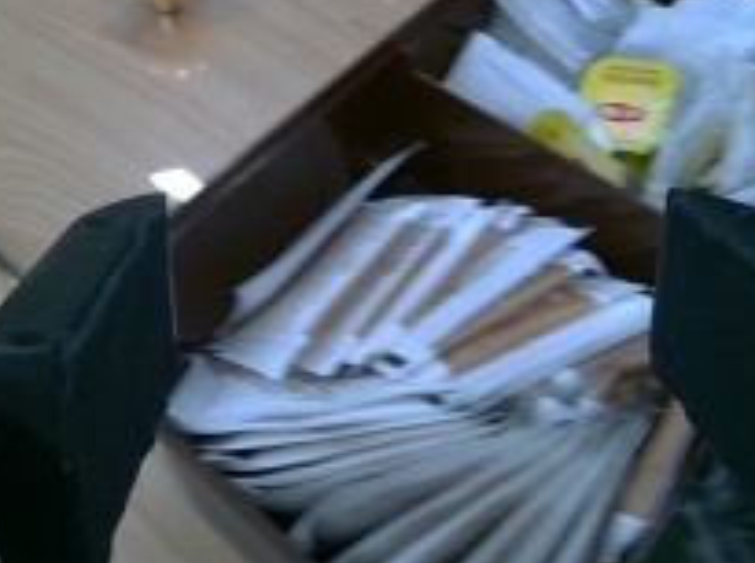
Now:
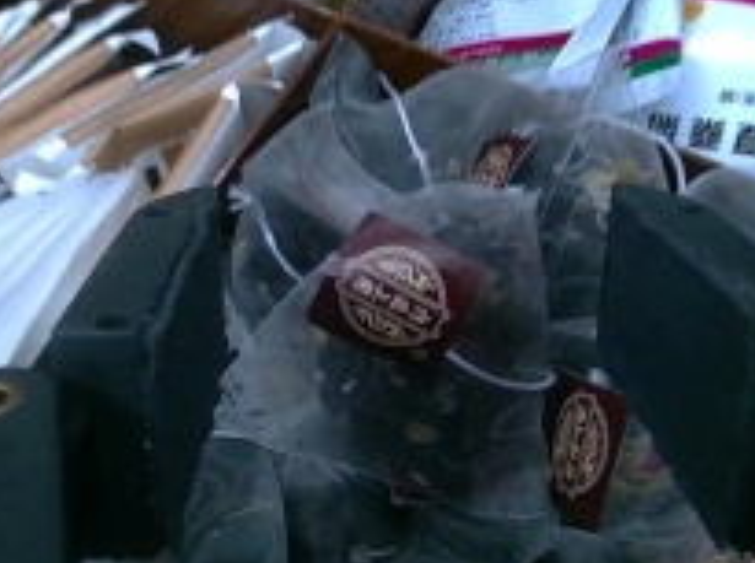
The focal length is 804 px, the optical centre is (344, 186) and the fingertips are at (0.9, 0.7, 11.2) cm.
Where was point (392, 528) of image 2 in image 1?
out of view
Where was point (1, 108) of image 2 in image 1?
[484, 313]
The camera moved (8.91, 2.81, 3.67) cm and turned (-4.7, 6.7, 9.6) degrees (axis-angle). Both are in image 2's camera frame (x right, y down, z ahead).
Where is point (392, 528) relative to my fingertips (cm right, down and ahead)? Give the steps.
Same point in image 1: out of view, so can't triangulate
Depth ≈ 12.7 cm
Right of the camera = (x − centre x) × depth / focal length = (392 − 344) × 12.7 / 804 = 0.8 cm
Down from the camera = (y − centre y) × depth / focal length = (528 − 186) × 12.7 / 804 = 5.4 cm
Offset = (right, down, depth) − fingertips = (0.8, 5.4, 12.7) − (0.9, 0.7, 11.2) = (-0.1, 4.7, 1.5) cm
Is that point where the fingertips would close? no
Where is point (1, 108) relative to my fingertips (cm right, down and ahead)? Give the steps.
Same point in image 1: (484, 313)
Lens distortion: small
Corrected for the turn = (484, 313) rotated by (4.7, -6.7, -9.6) degrees = (401, 228)
Shift in x = 401 − 1 = 400 px
Pixels from centre = 401 − 344 = 57 px
Depth = (focal length × move right − pixels from centre × move ahead) / shift = (804 × 8.91 − 57 × 3.67) / 400 = (7163.64 − 209.19) / 400 = 6954.45 / 400 = 17.4 cm
Right of the camera = (x − centre x) × depth / focal length = (1 − 344) × 17.4 / 804 = -7.4 cm
Down from the camera = (y − centre y) × depth / focal length = (108 − 186) × 17.4 / 804 = -1.7 cm
Offset = (right, down, depth) − fingertips = (-7.4, -1.7, 17.4) − (0.9, 0.7, 11.2) = (-8.3, -2.4, 6.2) cm
Is that point where the fingertips would close? no
